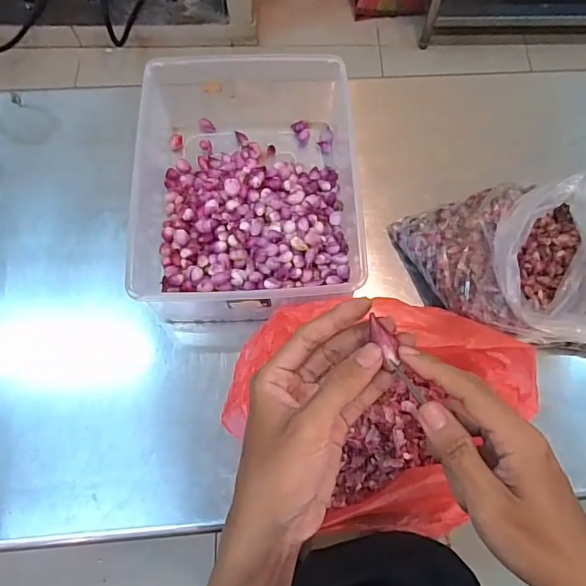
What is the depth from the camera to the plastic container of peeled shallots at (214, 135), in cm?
68.7
